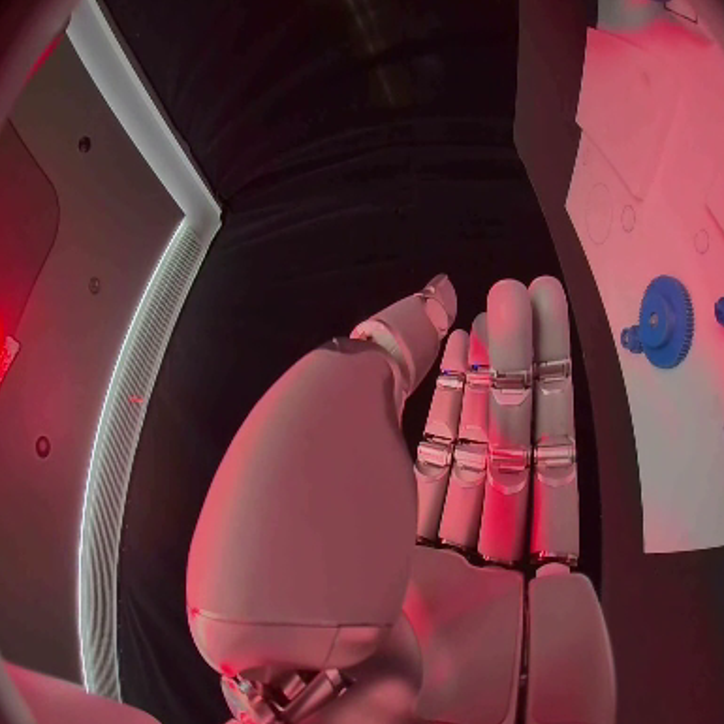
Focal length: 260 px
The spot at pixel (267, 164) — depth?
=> 1395 mm
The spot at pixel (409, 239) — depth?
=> 889 mm
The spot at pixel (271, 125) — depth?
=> 1232 mm
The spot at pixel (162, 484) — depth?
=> 943 mm
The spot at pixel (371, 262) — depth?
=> 911 mm
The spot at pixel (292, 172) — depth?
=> 1366 mm
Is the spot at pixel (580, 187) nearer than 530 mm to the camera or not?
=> Yes
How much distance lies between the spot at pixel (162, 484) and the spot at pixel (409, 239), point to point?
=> 1368 mm
